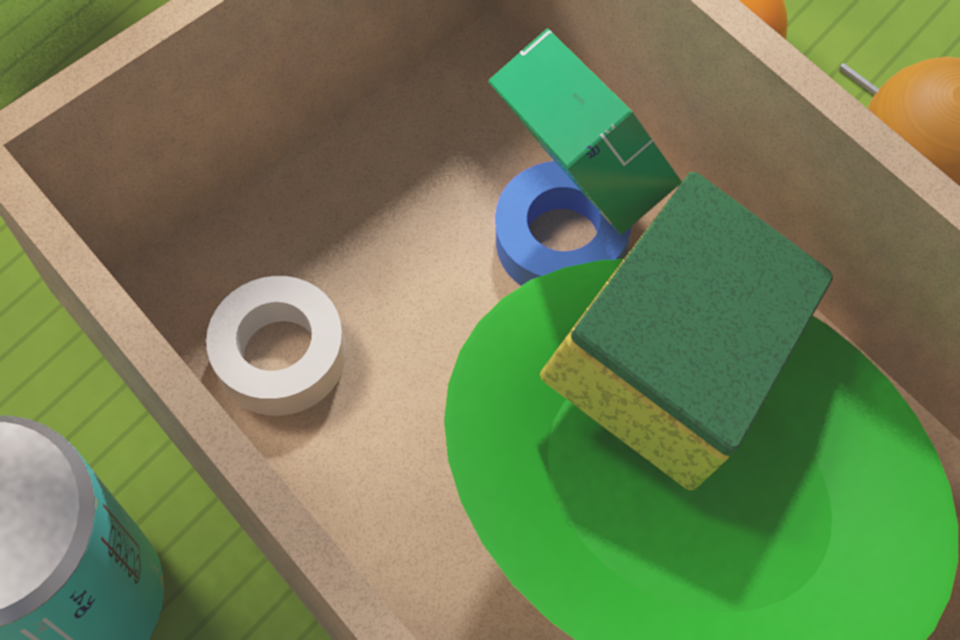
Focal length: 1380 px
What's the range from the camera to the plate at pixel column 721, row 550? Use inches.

~18.9 inches

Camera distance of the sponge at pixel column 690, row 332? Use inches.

~18.8 inches

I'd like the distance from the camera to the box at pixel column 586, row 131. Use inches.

~19.7 inches

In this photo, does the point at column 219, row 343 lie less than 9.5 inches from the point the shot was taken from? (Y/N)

N

